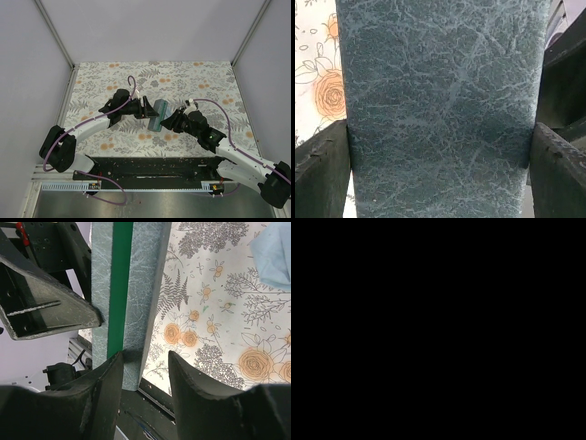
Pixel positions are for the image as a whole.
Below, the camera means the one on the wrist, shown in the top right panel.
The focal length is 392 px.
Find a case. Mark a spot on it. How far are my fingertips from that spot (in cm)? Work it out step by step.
Where the fingertips would meet: pixel (438, 130), depth: about 14.9 cm
Case: pixel (442, 57), depth: about 12.4 cm
Ahead = object depth - fingertip depth = 12.4 - 14.9 = -2.5 cm
Right of the fingertips: about 0.2 cm
Down from the fingertips: about -2.6 cm
Total distance = sqrt(ahead^2 + right^2 + down^2) = sqrt((-2.5)^2 + 0.2^2 + (-2.6)^2) = 3.6 cm
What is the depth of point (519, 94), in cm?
13.0
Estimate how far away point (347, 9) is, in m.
0.117
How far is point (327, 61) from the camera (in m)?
0.309
